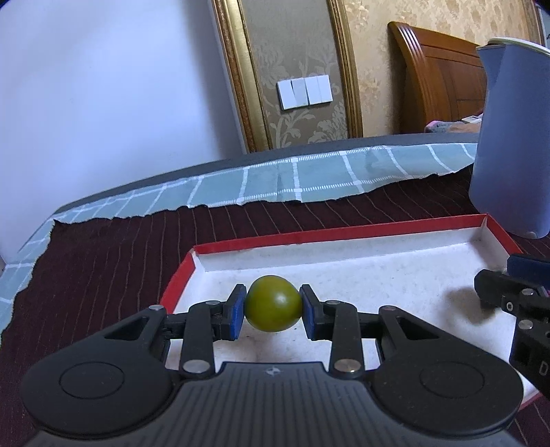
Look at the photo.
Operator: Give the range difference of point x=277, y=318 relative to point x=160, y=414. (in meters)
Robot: approximately 0.088 m
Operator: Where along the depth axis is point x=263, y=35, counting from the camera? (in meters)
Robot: approximately 0.592 m
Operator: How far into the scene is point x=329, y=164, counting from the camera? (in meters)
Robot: approximately 0.429 m
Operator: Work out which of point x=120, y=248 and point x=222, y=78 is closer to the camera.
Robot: point x=120, y=248
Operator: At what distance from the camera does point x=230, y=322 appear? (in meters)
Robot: approximately 0.101 m
